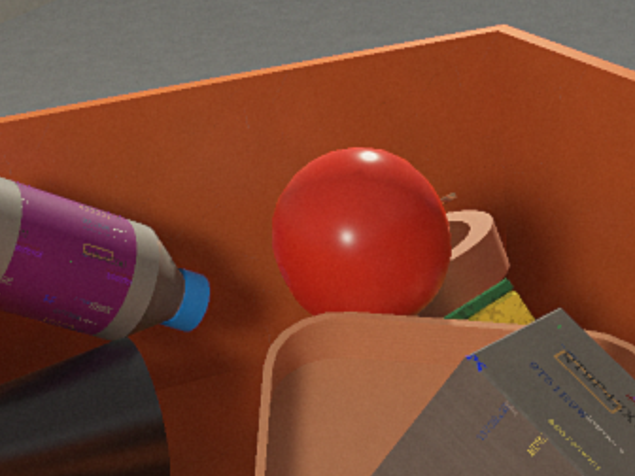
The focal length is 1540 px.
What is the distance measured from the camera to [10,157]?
78.4 centimetres

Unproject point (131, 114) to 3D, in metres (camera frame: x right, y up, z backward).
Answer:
(-0.097, 0.064, -0.802)

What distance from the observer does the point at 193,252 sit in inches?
33.07

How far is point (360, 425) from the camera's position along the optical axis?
60.7 centimetres

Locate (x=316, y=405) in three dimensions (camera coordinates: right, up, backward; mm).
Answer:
(0, -67, -613)

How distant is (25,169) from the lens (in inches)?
31.04

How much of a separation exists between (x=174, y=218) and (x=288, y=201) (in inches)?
8.28

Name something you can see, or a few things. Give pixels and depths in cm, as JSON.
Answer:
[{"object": "cup", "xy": [57, 439], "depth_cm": 69.5}]

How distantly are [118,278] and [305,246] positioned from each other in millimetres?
143

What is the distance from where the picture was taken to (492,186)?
0.904 meters

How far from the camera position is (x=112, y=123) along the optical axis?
0.800 meters

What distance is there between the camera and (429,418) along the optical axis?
1.610 feet

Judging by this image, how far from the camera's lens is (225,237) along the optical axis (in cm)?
84.5
